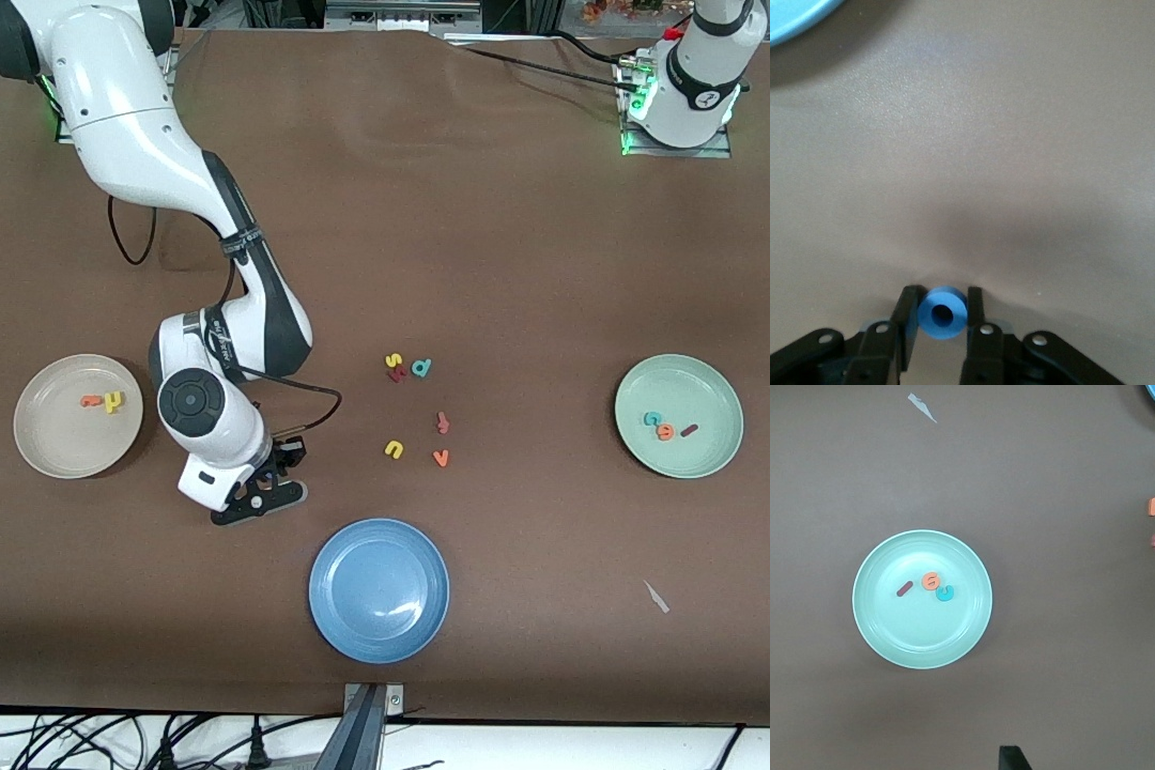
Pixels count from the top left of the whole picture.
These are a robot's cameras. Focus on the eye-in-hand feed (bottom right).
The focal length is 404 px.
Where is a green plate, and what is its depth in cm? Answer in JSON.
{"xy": [894, 630], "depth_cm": 58.7}
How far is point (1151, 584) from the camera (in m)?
0.60
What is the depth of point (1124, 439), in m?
0.57
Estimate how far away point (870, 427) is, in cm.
56.6
